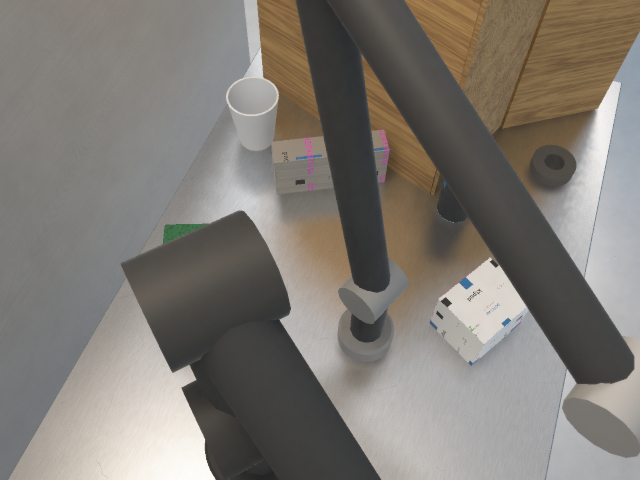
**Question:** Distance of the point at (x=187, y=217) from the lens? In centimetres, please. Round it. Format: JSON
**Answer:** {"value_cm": 105}

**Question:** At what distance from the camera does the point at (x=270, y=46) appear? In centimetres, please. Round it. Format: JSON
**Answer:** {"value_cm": 110}

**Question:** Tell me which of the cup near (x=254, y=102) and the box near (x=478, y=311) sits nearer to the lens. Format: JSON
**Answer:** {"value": "box"}

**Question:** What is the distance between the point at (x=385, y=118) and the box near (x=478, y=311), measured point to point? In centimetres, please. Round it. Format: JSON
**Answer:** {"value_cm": 32}

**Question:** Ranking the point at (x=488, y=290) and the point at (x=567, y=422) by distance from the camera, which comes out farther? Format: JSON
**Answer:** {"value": "point at (x=567, y=422)"}

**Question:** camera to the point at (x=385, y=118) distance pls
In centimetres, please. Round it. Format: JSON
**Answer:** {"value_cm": 102}

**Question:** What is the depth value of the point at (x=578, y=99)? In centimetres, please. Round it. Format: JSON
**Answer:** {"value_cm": 113}

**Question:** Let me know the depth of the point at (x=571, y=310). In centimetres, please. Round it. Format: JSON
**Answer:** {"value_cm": 46}

